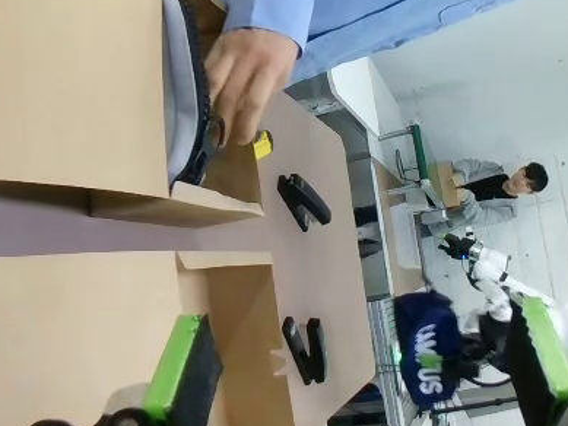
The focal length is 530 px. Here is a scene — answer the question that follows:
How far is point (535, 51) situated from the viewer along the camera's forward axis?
3.363 m

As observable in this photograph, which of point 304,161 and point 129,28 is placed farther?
point 304,161

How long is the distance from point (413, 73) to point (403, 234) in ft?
5.710

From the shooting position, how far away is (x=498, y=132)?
142.70 inches

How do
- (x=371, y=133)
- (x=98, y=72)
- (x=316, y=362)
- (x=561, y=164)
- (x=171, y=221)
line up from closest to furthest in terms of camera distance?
1. (x=98, y=72)
2. (x=171, y=221)
3. (x=316, y=362)
4. (x=371, y=133)
5. (x=561, y=164)

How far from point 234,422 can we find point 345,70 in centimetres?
120.0

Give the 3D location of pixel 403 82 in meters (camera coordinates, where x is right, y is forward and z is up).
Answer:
(0.881, 3.784, 0.970)

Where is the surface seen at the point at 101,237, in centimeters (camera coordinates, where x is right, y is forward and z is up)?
(-16.1, 45.0, -2.3)

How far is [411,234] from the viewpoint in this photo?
8.165 feet

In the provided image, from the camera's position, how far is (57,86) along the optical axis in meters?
0.321

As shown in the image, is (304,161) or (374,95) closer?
(304,161)

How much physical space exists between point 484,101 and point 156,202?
3739mm

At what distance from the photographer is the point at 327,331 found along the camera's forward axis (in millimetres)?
934

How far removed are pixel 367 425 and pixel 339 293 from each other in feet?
4.453

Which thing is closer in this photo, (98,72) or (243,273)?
(98,72)

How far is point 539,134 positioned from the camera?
11.541 feet

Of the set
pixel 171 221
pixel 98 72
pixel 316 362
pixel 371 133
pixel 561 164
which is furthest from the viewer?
pixel 561 164

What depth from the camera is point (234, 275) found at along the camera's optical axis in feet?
1.940

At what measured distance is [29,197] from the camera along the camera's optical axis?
1.240ft

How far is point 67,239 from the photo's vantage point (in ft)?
1.343

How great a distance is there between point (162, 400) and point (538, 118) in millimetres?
3977

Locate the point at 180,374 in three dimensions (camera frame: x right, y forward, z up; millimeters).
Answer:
(-23, 110, -35)

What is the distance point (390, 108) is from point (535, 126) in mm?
1827
